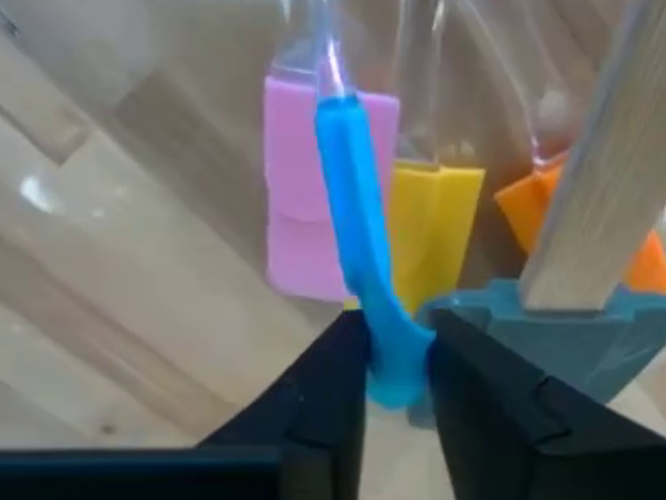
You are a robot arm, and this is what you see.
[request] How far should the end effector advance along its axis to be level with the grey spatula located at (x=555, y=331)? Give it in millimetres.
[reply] approximately 7 millimetres
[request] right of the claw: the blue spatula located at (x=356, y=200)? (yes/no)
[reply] no
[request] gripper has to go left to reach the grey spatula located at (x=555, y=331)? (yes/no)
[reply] no
